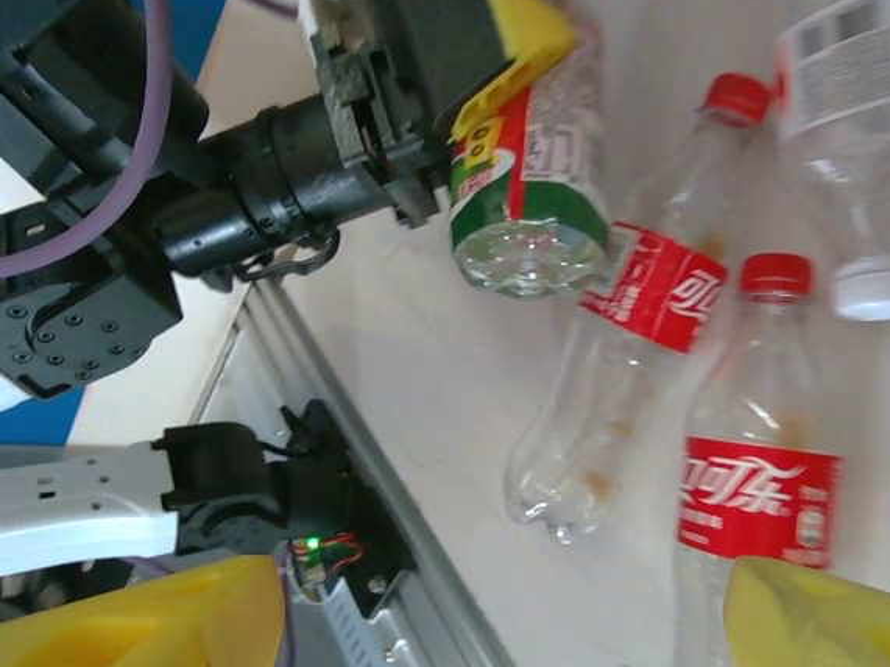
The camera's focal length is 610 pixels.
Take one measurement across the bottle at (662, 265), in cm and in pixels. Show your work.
Physical size ≈ 26.2 cm
Edge pixels: (545, 524), (749, 76)
Size in the image = √((749 − 545)² + (524 − 76)²) = 492 px
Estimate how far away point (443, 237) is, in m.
0.479
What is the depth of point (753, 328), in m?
0.268
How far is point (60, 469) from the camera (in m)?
0.376
